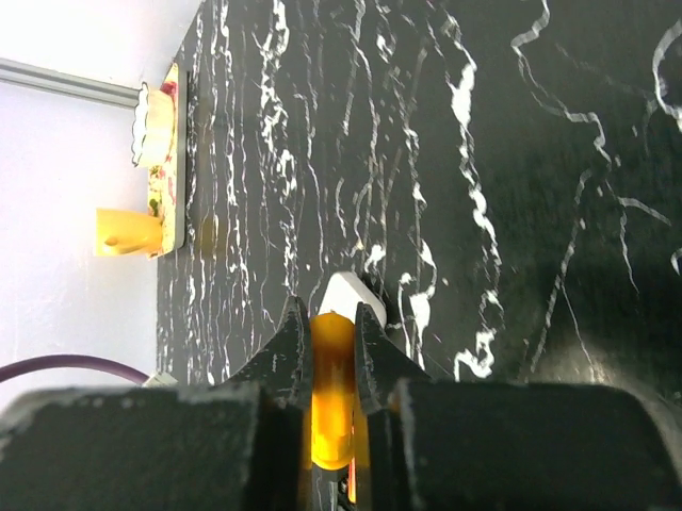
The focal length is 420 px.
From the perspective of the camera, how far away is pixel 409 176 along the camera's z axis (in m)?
0.233

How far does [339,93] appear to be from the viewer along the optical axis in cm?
29.4

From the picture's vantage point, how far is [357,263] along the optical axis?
10.67 inches

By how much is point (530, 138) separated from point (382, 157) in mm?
97

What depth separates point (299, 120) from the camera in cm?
34.1

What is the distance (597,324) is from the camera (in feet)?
0.493

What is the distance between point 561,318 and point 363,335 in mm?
95

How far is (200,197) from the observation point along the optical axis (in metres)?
0.566

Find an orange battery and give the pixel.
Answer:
(331, 389)

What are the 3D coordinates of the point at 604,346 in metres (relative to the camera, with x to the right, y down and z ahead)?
(0.093, 0.031, 0.148)

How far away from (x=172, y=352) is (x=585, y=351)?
0.645 metres

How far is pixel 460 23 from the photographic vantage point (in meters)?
0.206

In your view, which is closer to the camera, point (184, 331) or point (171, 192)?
point (184, 331)

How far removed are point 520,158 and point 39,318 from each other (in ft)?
2.643

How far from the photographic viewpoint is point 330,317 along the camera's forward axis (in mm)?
129

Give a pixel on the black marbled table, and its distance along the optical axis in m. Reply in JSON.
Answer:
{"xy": [533, 160], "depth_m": 0.173}

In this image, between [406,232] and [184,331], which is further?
[184,331]

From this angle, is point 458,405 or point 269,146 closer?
point 458,405

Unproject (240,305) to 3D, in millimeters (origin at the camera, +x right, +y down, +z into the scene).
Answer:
(-109, 47, 435)
